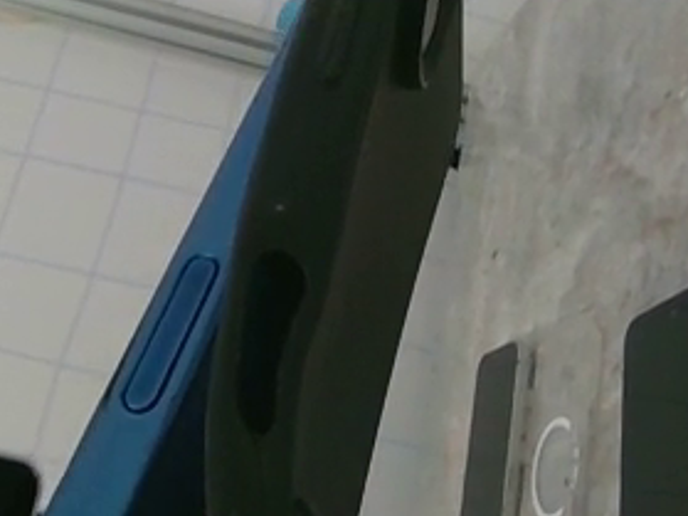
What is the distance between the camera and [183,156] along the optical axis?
0.863 m

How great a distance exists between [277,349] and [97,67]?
0.828 metres

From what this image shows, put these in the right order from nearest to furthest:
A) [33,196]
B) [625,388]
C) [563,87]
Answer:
1. [625,388]
2. [563,87]
3. [33,196]

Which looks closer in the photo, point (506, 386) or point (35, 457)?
point (506, 386)

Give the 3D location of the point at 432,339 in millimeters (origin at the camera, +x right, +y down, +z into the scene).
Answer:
(70, 65, 797)

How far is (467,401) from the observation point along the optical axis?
682 millimetres

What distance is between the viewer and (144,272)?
820 millimetres

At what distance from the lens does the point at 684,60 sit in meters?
0.495

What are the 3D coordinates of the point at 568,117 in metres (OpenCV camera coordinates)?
(0.141, -0.090, 0.629)

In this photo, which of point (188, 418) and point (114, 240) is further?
point (114, 240)

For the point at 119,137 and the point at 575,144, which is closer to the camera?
the point at 575,144

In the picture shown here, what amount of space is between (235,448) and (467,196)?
73.3 cm

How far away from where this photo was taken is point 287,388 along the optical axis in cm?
9.0

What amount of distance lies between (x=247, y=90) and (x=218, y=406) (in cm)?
83.6

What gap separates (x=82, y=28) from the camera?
2.849 feet

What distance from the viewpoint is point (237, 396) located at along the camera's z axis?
0.288 feet

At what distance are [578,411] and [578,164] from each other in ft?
0.521

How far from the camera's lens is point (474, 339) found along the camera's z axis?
2.304 feet

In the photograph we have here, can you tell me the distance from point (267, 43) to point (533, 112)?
0.298m

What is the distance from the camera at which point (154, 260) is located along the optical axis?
0.825 metres

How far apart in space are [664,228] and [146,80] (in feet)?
1.780

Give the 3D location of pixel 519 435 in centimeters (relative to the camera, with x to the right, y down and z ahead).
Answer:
(9.8, 10.0, 57.0)

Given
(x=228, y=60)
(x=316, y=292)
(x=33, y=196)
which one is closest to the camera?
(x=316, y=292)
